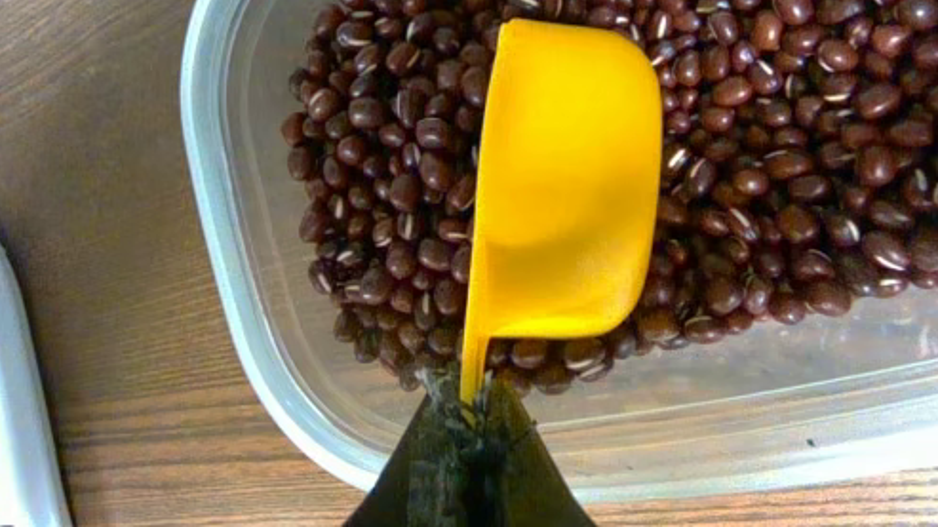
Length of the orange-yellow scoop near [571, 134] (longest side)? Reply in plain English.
Probably 55 mm.
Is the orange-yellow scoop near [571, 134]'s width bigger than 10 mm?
yes
